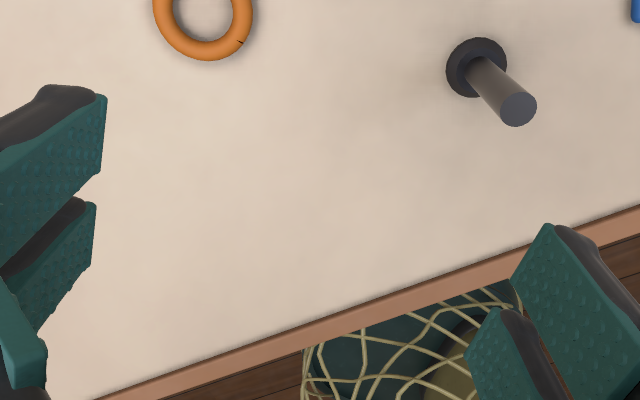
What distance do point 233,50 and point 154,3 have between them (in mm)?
52

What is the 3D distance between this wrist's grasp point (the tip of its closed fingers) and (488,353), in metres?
0.059

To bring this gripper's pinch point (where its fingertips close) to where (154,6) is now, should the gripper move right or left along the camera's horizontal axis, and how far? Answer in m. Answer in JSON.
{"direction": "left", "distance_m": 0.094}

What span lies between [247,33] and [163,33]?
1.98 inches

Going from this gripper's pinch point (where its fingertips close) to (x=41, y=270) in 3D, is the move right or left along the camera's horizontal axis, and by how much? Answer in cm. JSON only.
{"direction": "left", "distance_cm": 5.7}

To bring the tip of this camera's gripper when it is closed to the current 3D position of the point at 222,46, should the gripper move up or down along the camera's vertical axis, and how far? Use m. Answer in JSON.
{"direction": "up", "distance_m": 0.104}

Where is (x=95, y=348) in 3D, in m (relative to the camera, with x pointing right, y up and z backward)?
(-0.198, -0.131, -0.443)

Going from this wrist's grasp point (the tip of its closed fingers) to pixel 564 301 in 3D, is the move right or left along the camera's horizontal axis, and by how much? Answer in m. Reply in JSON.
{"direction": "right", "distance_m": 0.059}

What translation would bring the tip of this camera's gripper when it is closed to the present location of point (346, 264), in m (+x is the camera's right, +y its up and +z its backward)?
(0.023, -0.039, -0.259)

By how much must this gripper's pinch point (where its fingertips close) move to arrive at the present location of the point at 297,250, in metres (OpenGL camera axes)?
(-0.015, -0.028, -0.253)

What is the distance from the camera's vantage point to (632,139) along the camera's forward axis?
0.341 meters

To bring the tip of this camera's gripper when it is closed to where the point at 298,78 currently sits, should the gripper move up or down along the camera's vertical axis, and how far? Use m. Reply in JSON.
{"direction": "up", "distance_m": 0.090}

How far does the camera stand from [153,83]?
327 mm

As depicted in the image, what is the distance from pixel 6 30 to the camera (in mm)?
312

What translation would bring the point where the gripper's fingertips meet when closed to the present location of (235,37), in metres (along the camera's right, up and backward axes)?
(-0.048, 0.109, -0.165)

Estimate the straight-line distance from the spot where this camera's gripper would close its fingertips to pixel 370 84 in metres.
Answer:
0.211

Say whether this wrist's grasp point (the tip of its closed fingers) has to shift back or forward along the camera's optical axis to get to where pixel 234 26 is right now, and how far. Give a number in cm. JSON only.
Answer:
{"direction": "forward", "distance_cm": 16.3}

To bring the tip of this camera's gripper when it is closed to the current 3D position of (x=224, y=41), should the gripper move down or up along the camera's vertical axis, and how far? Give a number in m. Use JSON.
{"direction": "up", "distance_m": 0.107}

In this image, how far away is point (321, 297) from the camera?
411mm
